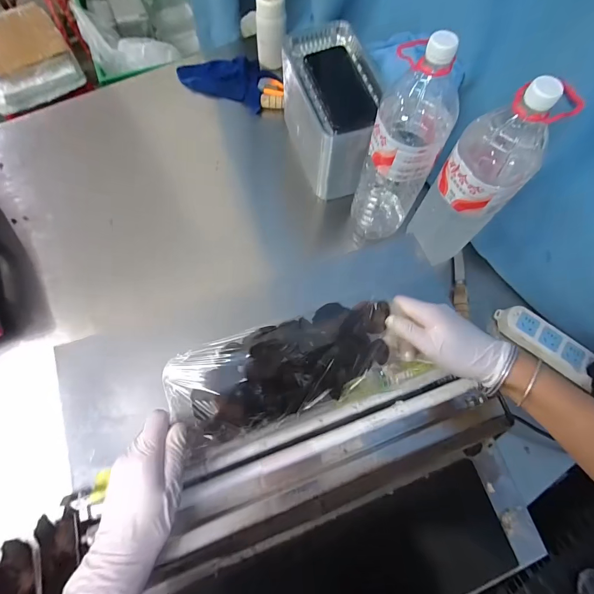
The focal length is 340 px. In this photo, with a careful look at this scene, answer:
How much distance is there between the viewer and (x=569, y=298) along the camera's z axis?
0.58 m

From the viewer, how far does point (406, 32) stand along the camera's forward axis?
1.898ft

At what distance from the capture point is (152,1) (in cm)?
128.4

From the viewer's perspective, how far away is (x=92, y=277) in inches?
23.45

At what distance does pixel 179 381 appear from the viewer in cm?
32.7

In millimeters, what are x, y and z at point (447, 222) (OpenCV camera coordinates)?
(230, -114, 522)

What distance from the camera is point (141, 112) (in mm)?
903

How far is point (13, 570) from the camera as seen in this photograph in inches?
14.71

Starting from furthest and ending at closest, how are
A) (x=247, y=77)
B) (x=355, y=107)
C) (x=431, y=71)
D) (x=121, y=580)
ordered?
(x=247, y=77), (x=355, y=107), (x=431, y=71), (x=121, y=580)

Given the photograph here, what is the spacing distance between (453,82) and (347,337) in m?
0.49

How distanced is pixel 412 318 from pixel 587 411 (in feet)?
0.52

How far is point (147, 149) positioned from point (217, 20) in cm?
36.4

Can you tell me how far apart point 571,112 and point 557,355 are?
0.37 metres

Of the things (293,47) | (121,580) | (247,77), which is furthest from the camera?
(247,77)

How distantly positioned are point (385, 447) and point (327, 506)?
0.09 metres

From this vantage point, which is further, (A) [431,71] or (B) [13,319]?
(B) [13,319]

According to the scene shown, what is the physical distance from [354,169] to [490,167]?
237 millimetres

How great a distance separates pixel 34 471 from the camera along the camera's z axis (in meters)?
0.55

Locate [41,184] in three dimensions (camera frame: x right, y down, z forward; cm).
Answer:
(-61.0, -26.6, 82.7)

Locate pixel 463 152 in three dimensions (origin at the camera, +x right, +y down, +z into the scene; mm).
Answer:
(216, -187, 444)

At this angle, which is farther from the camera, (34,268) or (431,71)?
(34,268)

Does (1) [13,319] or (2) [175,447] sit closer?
(2) [175,447]

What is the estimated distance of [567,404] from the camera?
0.29 metres
